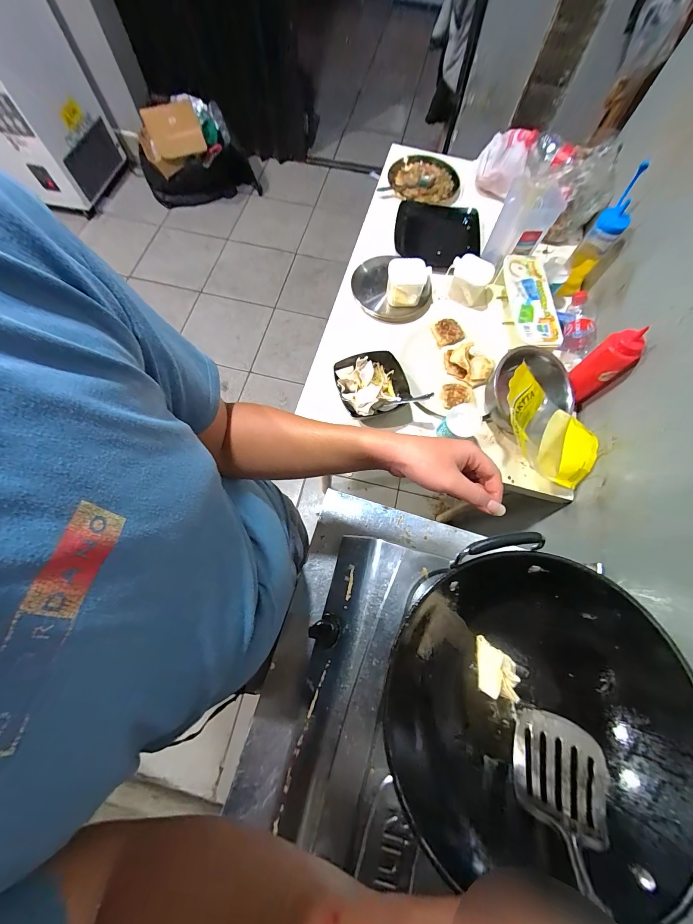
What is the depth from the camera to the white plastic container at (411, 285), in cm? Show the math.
Edge pixels: (408, 258), (408, 307)
Physical span parallel to the image plane ≈ 11.9 cm
Span in the image = 307 - 258 = 49 px
Focal length ≈ 320 px
Distance = focal length · physical span / span in the image = 320 · 11.9 / 49 = 77.7 cm
